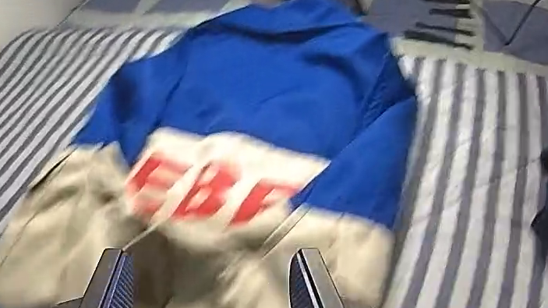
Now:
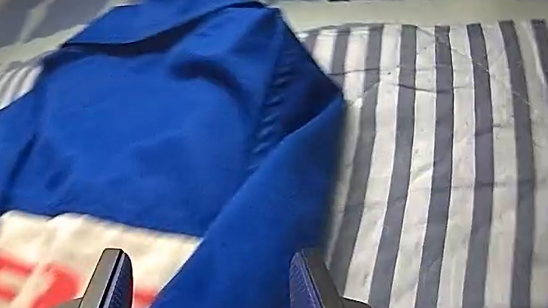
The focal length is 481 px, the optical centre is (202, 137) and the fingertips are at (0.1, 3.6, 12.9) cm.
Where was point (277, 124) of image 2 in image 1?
[380, 101]
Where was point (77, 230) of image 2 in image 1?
[234, 145]
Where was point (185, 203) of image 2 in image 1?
[317, 138]
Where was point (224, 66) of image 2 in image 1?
[349, 61]
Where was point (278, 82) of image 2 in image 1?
[382, 78]
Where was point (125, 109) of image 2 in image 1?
[266, 76]
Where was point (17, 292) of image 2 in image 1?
[172, 184]
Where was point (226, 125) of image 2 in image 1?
[344, 97]
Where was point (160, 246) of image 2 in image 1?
[297, 162]
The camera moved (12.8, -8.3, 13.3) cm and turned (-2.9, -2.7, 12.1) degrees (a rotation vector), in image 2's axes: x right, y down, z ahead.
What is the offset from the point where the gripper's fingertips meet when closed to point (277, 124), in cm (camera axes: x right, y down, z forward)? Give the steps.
Match in image 1: (380, 101)
Lens distortion: too large to triangulate
Depth by eye ≈ 28.4 cm
Right of the camera = (x − centre x) × depth ÷ focal length = (277 − 202) × 28.4 ÷ 481 = 4.4 cm
Down from the camera = (y − centre y) × depth ÷ focal length = (124 − 137) × 28.4 ÷ 481 = -0.8 cm
Offset = (right, down, depth) − fingertips = (4.4, -0.8, 28.4) − (0.1, 3.6, 12.9) = (4.3, -4.4, 15.5) cm
Between the fingers? no
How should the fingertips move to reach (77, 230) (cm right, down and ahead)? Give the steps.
Match in image 1: (234, 145)
Lens distortion: small
With the camera's turn undone = (234, 145) rotated by (2.9, 2.7, -12.1) degrees = (255, 111)
Disparity in x = 255 − 77 = 178 px
Pixels from centre = 255 − 202 = 53 px
Depth = (focal length × move right − pixels from centre × move ahead) ÷ disparity = (481 × 12.8 − 53 × 13.3) ÷ 178 = (6156.8 − 704.9) ÷ 178 = 5451.9 ÷ 178 = 30.6 cm
Right of the camera ≈ -8.3 cm
Down from the camera ≈ 6.1 cm
Offset = (right, down, depth) − fingertips = (-8.3, 6.1, 30.6) − (0.1, 3.6, 12.9) = (-8.4, 2.5, 17.7) cm
Between the fingers? no
